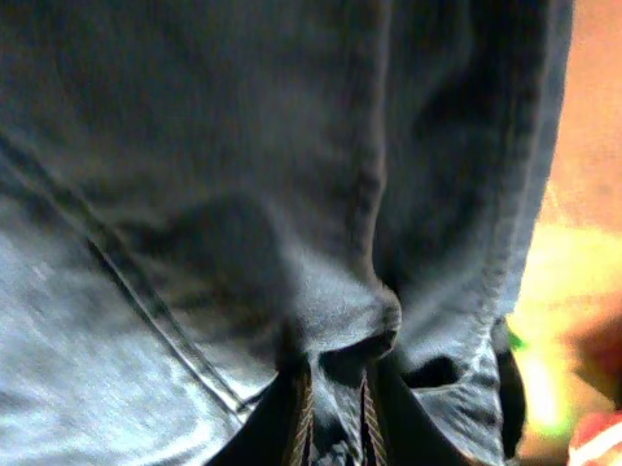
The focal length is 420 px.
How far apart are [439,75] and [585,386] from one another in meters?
0.116

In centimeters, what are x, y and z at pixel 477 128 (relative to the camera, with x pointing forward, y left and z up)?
(6.6, -2.7, 1.7)

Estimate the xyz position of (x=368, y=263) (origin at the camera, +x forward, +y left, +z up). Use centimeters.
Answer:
(8.6, -1.2, -0.6)

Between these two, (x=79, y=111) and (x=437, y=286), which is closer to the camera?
(x=79, y=111)

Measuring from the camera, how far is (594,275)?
0.288ft

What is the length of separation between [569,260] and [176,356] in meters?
0.094

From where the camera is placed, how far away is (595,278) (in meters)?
0.089

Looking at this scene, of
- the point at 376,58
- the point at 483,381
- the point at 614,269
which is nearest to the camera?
the point at 376,58

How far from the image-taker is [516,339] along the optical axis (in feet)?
0.356

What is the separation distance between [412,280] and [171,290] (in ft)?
0.173

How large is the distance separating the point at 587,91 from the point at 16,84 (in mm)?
85

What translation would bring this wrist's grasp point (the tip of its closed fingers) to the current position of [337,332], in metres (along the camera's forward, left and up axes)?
(0.001, -0.001, 0.012)

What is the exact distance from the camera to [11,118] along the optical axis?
69 mm

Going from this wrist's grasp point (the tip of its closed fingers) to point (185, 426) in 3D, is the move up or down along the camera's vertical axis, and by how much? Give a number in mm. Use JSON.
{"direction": "down", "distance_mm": 23}

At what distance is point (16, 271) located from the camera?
92mm

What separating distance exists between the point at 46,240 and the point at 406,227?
0.236ft

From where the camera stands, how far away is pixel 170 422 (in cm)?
12.6

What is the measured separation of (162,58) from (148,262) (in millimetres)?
45

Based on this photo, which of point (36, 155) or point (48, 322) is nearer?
point (36, 155)

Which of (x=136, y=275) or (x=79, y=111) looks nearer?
(x=79, y=111)

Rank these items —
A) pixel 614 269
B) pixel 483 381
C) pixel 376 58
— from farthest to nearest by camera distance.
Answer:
1. pixel 483 381
2. pixel 614 269
3. pixel 376 58

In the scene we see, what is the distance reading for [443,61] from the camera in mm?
60

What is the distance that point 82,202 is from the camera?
3.18 inches

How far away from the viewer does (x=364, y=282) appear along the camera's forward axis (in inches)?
3.48

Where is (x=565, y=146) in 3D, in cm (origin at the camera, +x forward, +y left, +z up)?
(6.6, -4.1, 1.4)

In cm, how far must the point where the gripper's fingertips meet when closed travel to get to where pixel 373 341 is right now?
1.4

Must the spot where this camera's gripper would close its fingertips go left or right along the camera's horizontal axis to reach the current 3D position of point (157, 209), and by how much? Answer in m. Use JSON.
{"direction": "left", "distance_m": 0.034}
